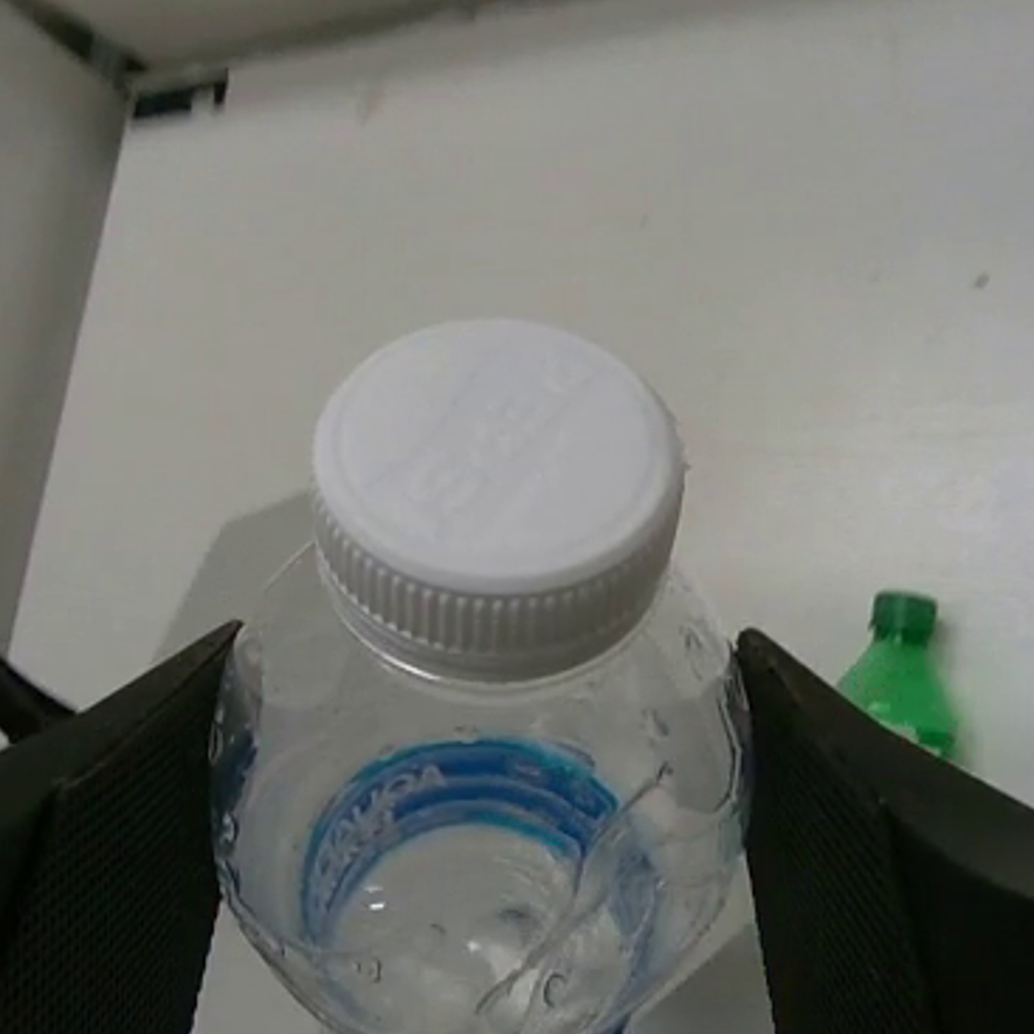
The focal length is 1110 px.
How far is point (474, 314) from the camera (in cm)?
72.7
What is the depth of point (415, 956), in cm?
12.3
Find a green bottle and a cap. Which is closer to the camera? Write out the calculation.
Green bottle: pixel (894, 683), depth: about 51.1 cm
Cap: pixel (500, 466), depth: about 10.8 cm
Depths: 10.8 < 51.1
Closer: cap
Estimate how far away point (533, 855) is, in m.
0.121
